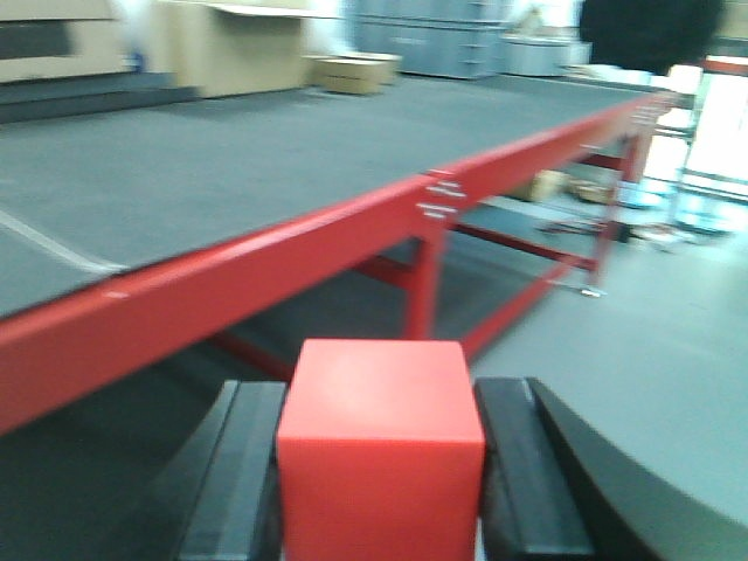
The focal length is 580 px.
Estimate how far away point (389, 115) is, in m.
1.626
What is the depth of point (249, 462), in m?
0.091
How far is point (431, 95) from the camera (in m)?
2.028
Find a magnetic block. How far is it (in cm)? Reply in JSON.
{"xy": [380, 433], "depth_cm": 9.5}
